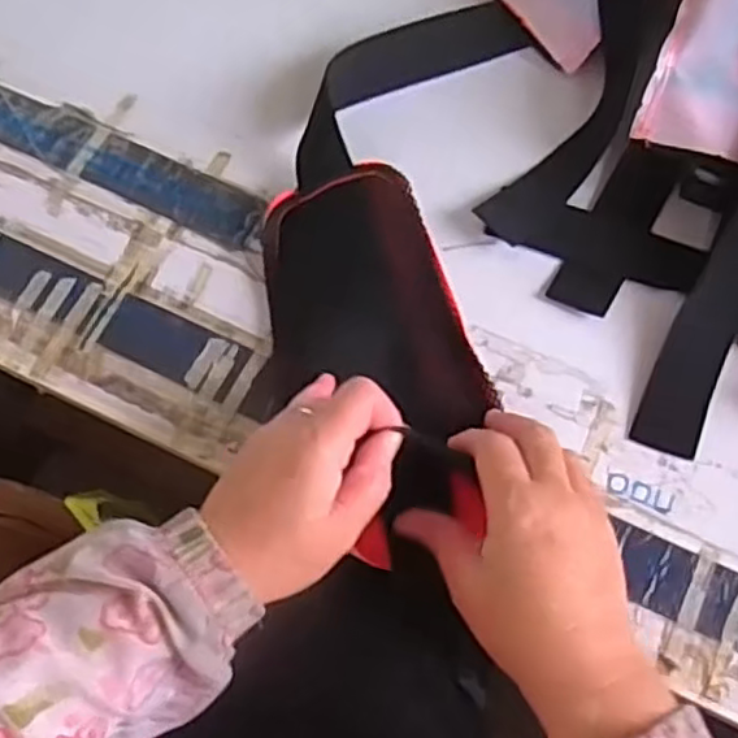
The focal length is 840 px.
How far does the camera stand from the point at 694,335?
1.588 feet

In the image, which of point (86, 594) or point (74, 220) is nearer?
point (86, 594)

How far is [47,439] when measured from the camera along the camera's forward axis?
3.928 ft

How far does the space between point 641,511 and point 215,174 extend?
0.34 metres

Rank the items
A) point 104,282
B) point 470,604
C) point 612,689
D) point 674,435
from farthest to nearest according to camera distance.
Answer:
point 104,282 → point 674,435 → point 470,604 → point 612,689

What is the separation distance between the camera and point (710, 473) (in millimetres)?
465

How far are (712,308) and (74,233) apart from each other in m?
0.40

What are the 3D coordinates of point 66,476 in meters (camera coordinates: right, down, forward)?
(-0.439, 0.156, 1.226)

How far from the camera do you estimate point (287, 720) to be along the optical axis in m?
0.47

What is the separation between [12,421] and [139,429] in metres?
0.75

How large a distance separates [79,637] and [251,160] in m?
0.34

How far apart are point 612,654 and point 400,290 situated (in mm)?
236

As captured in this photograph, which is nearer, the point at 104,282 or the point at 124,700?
the point at 124,700

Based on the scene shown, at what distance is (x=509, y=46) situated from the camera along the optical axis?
1.908 feet

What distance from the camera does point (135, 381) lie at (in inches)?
19.85

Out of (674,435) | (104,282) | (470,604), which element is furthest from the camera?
(104,282)

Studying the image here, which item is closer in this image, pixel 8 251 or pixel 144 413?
pixel 144 413

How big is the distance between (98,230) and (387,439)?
263mm

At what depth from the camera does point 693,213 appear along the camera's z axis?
0.53 m

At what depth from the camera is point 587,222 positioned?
523mm

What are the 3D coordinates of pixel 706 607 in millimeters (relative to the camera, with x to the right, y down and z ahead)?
(179, 126, 434)

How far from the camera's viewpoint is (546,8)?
57.0cm

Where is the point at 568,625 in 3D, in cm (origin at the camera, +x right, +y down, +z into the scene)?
(8.4, 10.9, 34.8)
